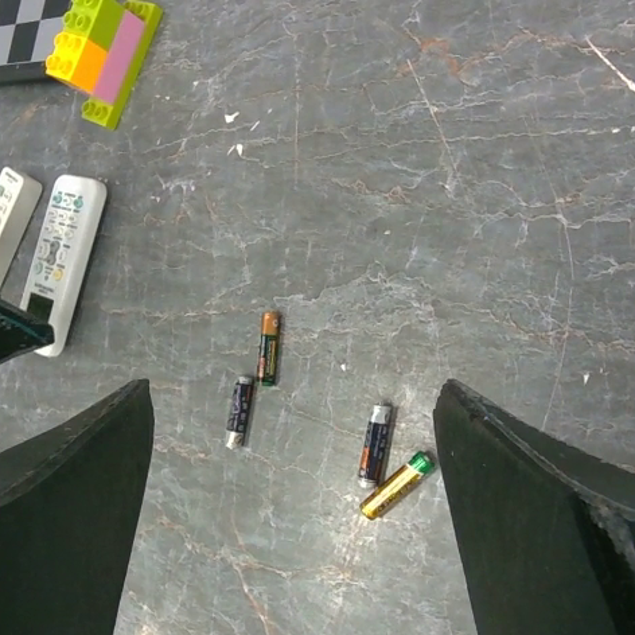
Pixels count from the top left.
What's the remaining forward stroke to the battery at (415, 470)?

Around 4.0 centimetres.

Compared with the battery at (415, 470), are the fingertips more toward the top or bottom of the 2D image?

Top.

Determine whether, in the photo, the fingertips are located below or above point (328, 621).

Above.

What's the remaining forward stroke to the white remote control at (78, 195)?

Around 25.2 centimetres.

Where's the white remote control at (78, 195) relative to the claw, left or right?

Left.

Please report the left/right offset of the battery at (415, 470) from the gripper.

Right by 5.6 centimetres.

